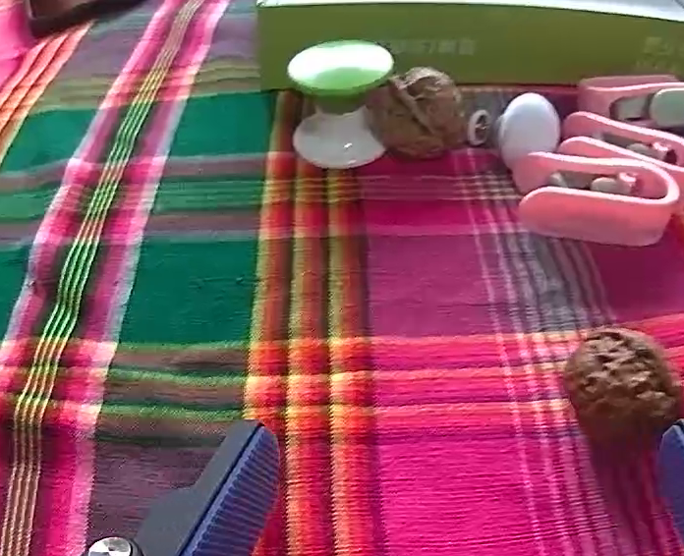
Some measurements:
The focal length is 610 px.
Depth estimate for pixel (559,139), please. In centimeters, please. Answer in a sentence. That's 19.4 cm.
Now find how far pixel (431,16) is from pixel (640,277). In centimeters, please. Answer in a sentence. They're about 11.7 cm apart.
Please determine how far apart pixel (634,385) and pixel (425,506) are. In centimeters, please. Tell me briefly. About 5.1 cm.
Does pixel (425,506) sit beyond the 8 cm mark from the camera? Yes
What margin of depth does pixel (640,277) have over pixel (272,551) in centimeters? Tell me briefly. Roughly 4.3 cm farther from the camera.
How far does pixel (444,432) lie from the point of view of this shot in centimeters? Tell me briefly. Roughly 13.1 cm.
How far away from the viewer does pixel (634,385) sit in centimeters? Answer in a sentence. The camera is 11.4 cm from pixel (634,385).
